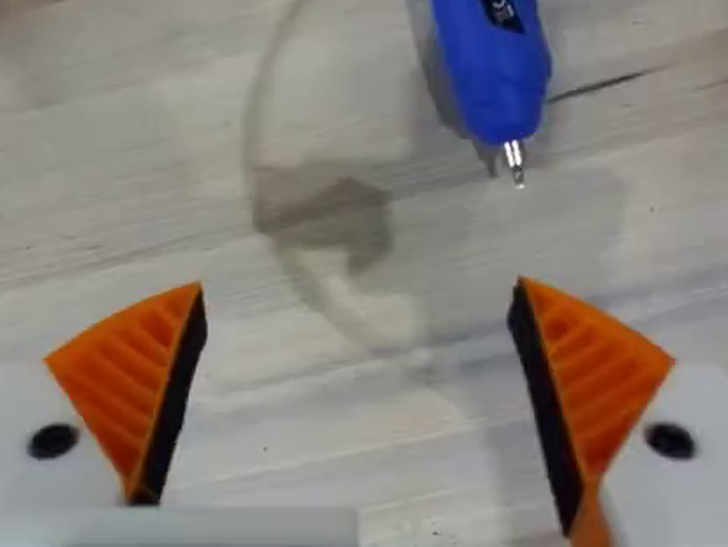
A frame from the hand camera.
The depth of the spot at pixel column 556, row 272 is 0.36 m.
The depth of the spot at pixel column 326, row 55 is 0.33 m.
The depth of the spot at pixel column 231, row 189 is 0.35 m.
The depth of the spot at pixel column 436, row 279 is 0.36 m.
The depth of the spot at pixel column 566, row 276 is 0.36 m.
